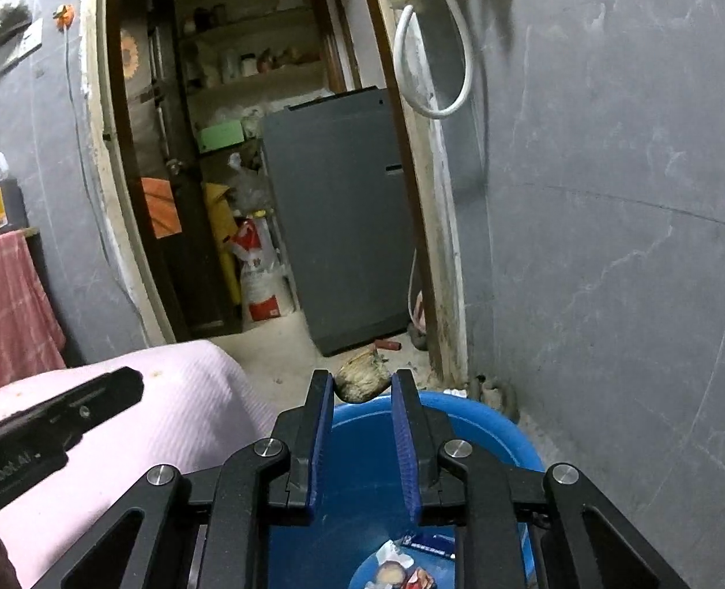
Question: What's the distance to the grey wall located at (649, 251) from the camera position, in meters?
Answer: ~0.364 m

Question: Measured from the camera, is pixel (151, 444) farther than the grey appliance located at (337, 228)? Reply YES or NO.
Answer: NO

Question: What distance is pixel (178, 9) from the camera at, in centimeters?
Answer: ~135.9 cm

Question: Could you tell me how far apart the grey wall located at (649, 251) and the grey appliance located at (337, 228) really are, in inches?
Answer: ~35.5 in

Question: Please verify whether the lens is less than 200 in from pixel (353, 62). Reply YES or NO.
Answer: YES

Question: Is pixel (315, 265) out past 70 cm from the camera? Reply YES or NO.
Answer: YES

